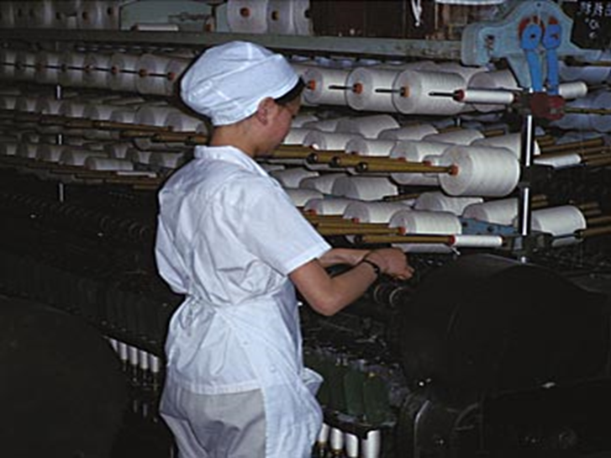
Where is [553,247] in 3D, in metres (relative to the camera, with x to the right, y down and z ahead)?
(0.67, 0.05, 3.13)

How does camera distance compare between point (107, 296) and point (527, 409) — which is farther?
point (107, 296)

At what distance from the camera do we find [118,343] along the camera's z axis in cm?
427

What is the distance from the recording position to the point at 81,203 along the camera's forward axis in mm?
4504

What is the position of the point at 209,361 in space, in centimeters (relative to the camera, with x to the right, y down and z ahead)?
(-21, 29, 252)

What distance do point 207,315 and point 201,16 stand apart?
2.49 meters

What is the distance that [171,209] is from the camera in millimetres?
2565

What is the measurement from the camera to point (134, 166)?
454cm

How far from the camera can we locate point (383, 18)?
3256mm

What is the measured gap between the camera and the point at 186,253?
254 centimetres

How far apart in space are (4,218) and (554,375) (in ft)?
9.66

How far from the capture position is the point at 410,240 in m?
3.00

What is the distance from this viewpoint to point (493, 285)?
2566mm

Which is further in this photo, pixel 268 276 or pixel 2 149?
pixel 2 149

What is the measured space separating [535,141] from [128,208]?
1759 millimetres

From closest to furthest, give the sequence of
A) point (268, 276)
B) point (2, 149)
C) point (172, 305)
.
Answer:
point (268, 276) < point (172, 305) < point (2, 149)

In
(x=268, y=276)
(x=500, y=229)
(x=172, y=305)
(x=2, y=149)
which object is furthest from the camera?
(x=2, y=149)

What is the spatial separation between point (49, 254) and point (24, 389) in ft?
4.96

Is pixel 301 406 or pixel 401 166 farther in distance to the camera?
pixel 401 166

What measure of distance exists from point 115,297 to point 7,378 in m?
0.93

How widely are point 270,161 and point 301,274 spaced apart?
1.40m

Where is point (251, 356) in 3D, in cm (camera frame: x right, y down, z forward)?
(-12, 28, 250)

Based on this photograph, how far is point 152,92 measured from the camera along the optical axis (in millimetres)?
4391
